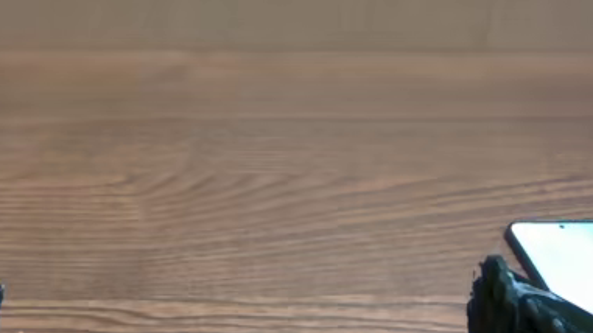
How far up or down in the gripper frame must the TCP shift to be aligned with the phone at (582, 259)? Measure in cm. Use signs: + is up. -15
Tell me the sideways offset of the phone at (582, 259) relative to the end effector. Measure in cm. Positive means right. 22
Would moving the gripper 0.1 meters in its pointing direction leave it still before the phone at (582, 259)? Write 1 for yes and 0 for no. 1
